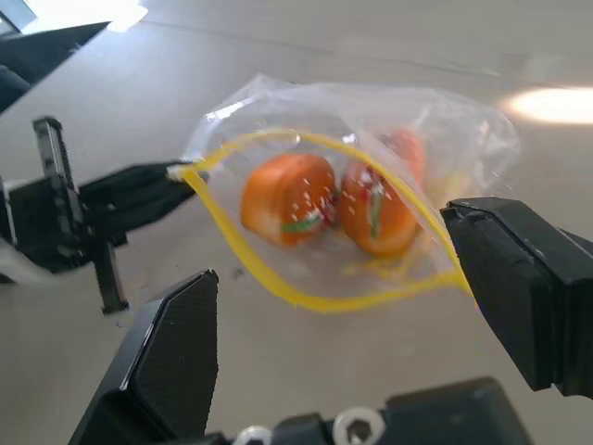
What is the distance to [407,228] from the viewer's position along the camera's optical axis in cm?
21.1

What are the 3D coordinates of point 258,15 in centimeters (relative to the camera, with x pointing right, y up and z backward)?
(-4.2, 25.9, -45.7)

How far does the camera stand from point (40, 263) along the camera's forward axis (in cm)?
19.5

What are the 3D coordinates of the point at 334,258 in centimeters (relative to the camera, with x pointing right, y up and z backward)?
(2.7, -2.3, -23.7)

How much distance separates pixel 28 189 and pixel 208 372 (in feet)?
0.54

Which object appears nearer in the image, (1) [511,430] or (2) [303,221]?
(1) [511,430]

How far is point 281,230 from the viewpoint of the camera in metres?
0.21

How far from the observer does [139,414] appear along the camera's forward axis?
0.06 m

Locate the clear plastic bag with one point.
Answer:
[278,120]

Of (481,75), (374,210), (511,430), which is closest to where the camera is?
(511,430)

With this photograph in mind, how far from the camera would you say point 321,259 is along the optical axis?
0.779 ft

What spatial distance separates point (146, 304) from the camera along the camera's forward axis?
0.08 metres

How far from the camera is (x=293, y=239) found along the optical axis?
0.21 m

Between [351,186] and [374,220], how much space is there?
25 mm

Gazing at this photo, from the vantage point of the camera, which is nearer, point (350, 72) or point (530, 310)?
point (530, 310)

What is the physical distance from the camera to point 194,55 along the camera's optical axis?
16.75 inches

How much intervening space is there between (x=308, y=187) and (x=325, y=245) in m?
0.05
